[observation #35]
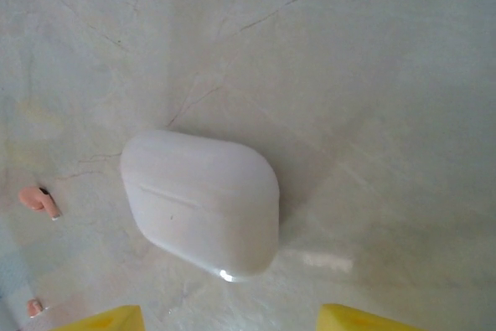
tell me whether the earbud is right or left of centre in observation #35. left
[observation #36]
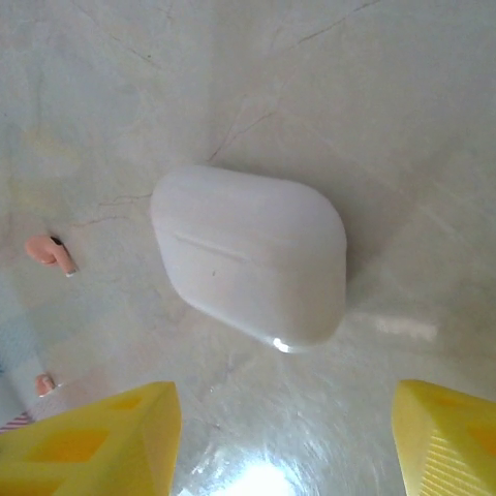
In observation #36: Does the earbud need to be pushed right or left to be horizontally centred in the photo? right
